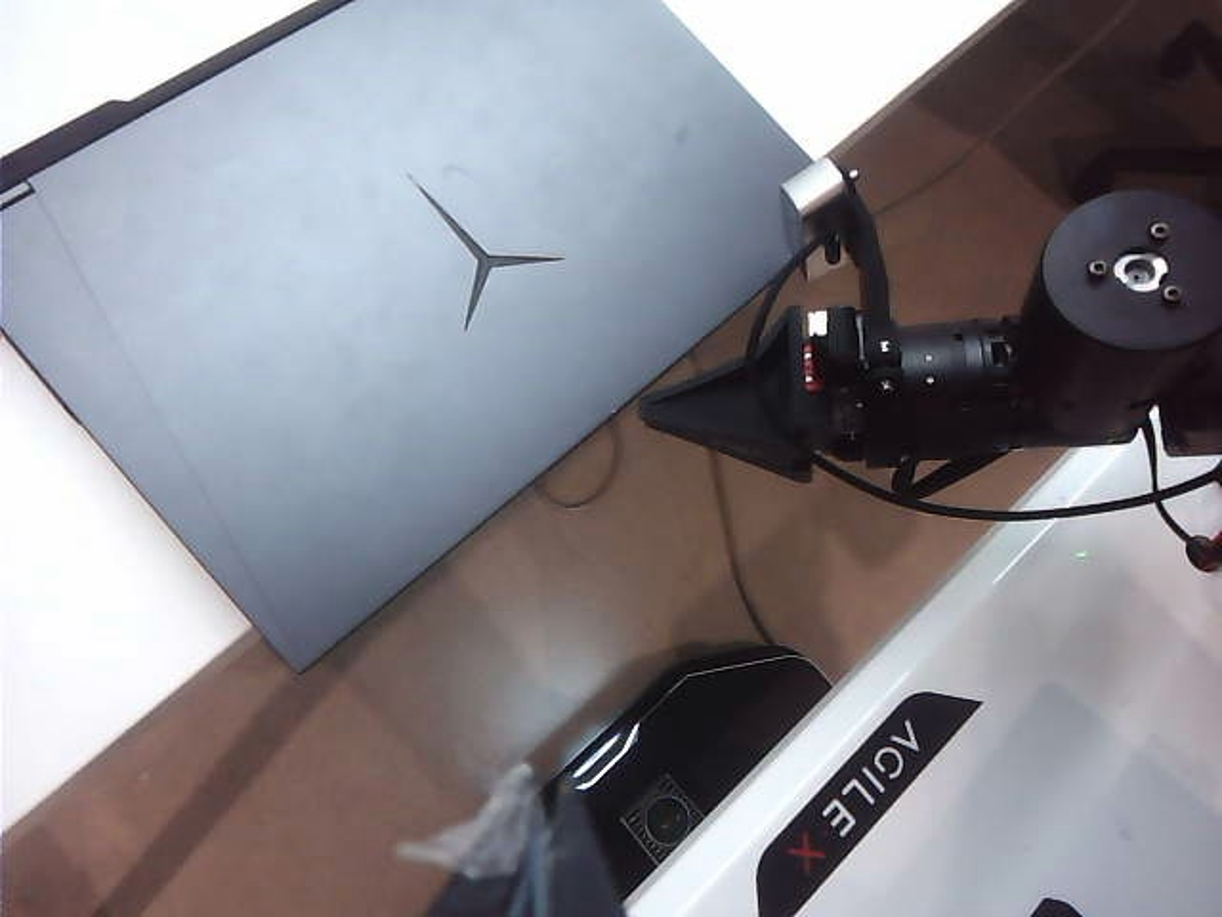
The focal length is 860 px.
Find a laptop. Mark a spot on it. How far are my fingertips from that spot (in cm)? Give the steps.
Where the fingertips would meet: pixel (542, 808), depth ≈ 9.5 cm
Laptop: pixel (384, 287), depth ≈ 40.4 cm
Forward = object depth - fingertip depth = 40.4 - 9.5 = 30.9 cm
Right of the fingertips ≈ -10.4 cm
Down from the fingertips ≈ -11.9 cm
Distance = sqrt(forward^2 + right^2 + down^2) = sqrt(30.9^2 + (-10.4)^2 + (-11.9)^2) = 34.7 cm
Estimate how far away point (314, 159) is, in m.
0.417
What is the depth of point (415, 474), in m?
0.381
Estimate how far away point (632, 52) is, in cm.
46.9
